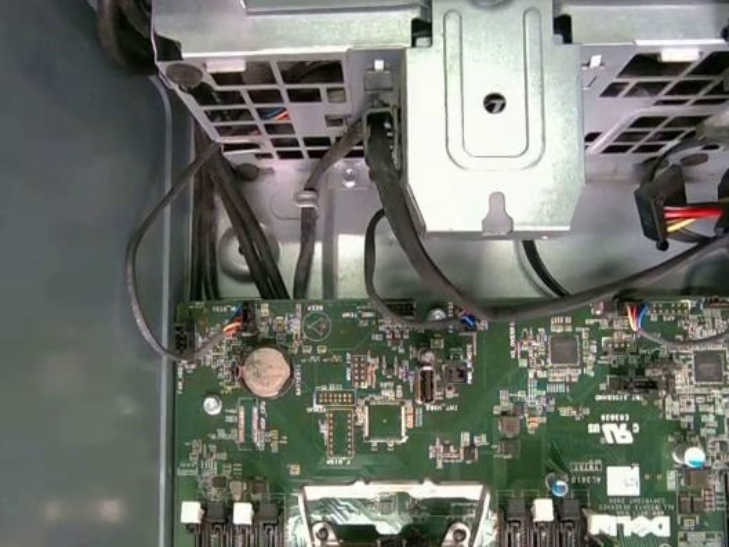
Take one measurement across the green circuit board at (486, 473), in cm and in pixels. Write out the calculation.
Physical span: about 22.4 cm
Edge pixels: (175, 468), (724, 477)
Apparent span = sqrt((724 - 175)^2 + (477 - 468)^2) = 549 px
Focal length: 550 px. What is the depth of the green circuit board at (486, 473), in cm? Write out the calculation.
Distance = focal length * physical span / apparent span = 550 * 22.4 / 549 = 22.4 cm
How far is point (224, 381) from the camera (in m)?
0.229
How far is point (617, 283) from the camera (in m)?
0.214
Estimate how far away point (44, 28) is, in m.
0.149
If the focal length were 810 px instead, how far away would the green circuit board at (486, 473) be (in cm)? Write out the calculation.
Distance = focal length * physical span / apparent span = 810 * 22.4 / 549 = 33.0 cm
